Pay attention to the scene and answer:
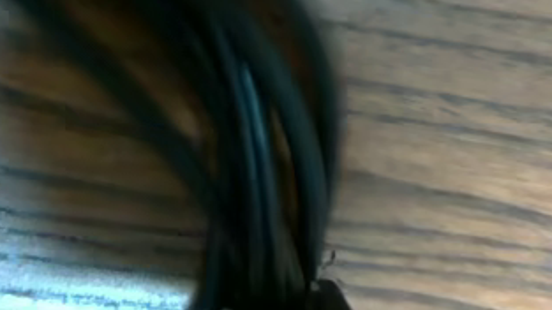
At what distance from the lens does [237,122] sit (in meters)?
0.085

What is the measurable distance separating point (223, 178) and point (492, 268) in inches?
2.19

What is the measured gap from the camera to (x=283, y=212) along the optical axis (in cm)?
9.2

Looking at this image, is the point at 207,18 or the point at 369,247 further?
the point at 369,247

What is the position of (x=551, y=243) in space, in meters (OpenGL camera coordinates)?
(0.052, -0.017, -0.109)

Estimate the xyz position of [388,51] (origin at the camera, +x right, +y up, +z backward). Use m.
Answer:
(0.017, 0.016, -0.086)

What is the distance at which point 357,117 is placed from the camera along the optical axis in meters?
0.090

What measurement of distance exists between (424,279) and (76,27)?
7.4cm

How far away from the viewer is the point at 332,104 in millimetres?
88

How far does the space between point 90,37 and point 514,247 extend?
0.083 metres

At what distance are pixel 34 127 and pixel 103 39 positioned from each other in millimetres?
16

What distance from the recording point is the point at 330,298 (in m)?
0.085

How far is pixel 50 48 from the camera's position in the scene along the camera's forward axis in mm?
78

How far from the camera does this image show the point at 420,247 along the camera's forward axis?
104 mm

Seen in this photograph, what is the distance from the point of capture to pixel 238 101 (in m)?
0.084

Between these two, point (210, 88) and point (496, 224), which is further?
point (496, 224)

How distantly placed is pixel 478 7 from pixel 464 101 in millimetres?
15

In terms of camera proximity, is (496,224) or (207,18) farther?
(496,224)

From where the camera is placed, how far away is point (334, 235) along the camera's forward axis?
99 mm

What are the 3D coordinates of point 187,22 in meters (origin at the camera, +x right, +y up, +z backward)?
(-0.012, 0.019, -0.079)
